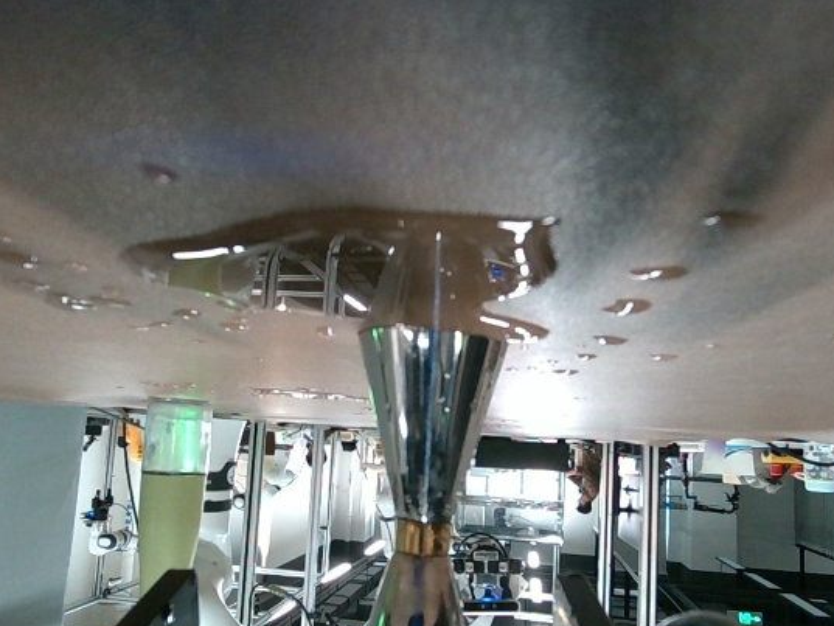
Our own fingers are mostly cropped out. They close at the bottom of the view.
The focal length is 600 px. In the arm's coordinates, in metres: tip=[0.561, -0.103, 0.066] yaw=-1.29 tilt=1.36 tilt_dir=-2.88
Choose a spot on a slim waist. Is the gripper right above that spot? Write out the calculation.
Slim waist: pixel (424, 518)
Spot straight below the gripper: (387, 338)
Error right in the picture: about 0.013 m
Error up in the picture: about 0.012 m, ignoring height (the point only appears below the landing spot because of the viewpoint)
Picture right, in the arm's axes = (cos(yaw), sin(yaw)) = (cos(-1.29), sin(-1.29)) = (0.277, -0.961)
Picture up, in the arm's axes = (-sin(yaw), cos(yaw)) = (0.961, 0.277)
Move = error right * picture right + error up * picture up = 0.013 * (0.277, -0.961) + 0.012 * (0.961, 0.277) = (0.015, -0.009) m
Target = tip + move = (0.561, -0.103) + (0.015, -0.009) = (0.576, -0.112) m
Distance to move = sqrt(0.015^2 + (-0.009)^2) = 0.017 m
Lined up (within 0.02 m)? 0.017 < 0.02, so yes
